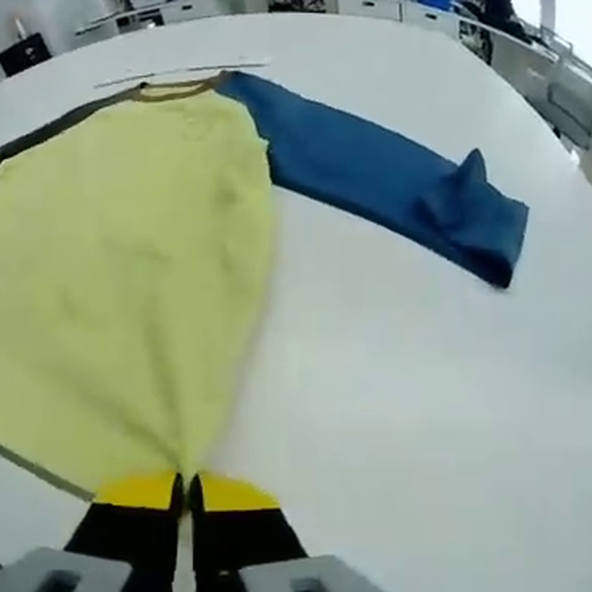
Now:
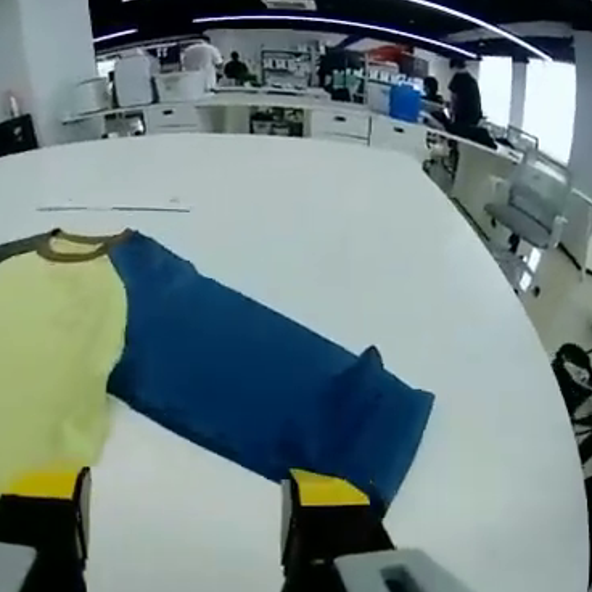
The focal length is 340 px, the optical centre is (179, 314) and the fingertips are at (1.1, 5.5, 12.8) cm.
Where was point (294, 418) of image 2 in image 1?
[429, 203]
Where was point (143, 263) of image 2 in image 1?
[253, 91]
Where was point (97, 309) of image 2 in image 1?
[222, 124]
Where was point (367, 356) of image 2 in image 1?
[471, 159]
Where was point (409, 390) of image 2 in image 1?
[506, 199]
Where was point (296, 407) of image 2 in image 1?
[428, 196]
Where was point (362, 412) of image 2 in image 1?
[474, 208]
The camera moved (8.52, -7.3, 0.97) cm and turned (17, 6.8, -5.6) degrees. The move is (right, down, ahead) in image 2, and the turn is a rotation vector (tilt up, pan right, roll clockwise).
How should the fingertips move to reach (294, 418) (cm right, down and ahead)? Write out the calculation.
In image 1: (429, 203)
Lens distortion: too large to triangulate
Depth by eye ≈ 19.8 cm
Right of the camera ≈ 7.2 cm
Down from the camera ≈ 6.5 cm
From the fingertips = (right, down, depth) - fingertips = (7.2, 6.5, 19.8) - (1.1, 5.5, 12.8) = (6.1, 1.0, 7.0) cm
Is that point where the fingertips would close? no
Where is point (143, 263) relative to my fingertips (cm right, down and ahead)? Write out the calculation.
In image 1: (253, 91)
Lens distortion: too large to triangulate
Depth by eye ≈ 34.6 cm
Right of the camera = (x - centre x) * depth / focal length = (143 - 179) * 34.6 / 340 = -3.7 cm
Down from the camera = (y - centre y) * depth / focal length = (263 - 314) * 34.6 / 340 = -5.2 cm
From the fingertips = (right, down, depth) - fingertips = (-3.7, -5.2, 34.6) - (1.1, 5.5, 12.8) = (-4.8, -10.7, 21.8) cm
Is that point where the fingertips would close? no
